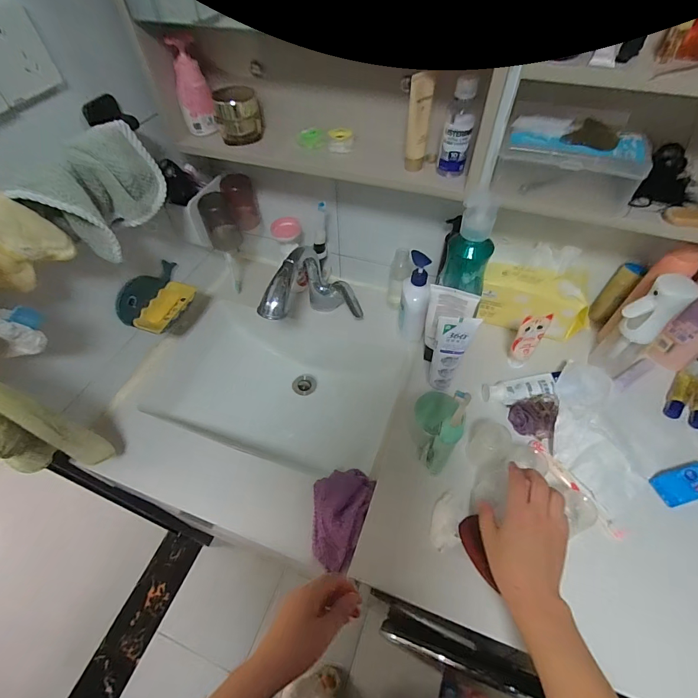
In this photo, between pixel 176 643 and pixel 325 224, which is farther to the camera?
pixel 176 643

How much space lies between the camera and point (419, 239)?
0.74m

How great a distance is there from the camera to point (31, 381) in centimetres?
51.7

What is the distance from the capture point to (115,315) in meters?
0.63

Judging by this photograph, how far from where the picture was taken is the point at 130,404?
2.339 feet

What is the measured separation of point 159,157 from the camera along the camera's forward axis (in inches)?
23.58

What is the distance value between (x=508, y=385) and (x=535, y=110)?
1.286 ft

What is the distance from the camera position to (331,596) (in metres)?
0.42

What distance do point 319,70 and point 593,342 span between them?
2.069ft

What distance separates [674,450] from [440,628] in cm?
43.7

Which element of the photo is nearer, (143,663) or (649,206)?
(649,206)

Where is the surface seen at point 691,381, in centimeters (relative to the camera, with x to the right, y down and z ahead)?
(56.2, 5.4, 61.2)

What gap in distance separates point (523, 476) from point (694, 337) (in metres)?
0.39

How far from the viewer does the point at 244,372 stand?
2.888ft

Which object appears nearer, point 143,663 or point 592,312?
point 592,312

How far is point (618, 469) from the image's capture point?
531mm

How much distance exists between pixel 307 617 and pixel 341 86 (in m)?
0.68

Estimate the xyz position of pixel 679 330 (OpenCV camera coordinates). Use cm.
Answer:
(52.0, -2.9, 58.5)

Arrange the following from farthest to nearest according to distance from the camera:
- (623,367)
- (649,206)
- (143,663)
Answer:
1. (143,663)
2. (623,367)
3. (649,206)

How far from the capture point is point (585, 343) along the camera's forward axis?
2.201 feet

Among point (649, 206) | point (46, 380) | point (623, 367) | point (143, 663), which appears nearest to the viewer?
point (649, 206)

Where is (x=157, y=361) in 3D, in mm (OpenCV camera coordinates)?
(-380, 25, 740)

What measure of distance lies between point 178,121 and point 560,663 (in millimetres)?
799
